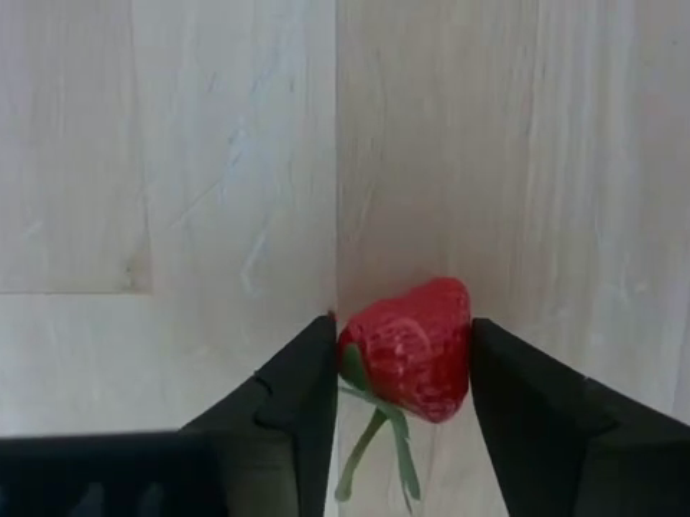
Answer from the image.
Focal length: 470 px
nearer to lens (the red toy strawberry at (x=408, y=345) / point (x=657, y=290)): The red toy strawberry at (x=408, y=345).
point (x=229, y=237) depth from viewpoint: 11.8 centimeters.
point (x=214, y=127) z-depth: 11.4 centimeters.
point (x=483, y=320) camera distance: 10.3 centimeters.
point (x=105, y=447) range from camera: 3.5 centimeters.
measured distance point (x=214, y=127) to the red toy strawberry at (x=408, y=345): 6.9 centimeters.
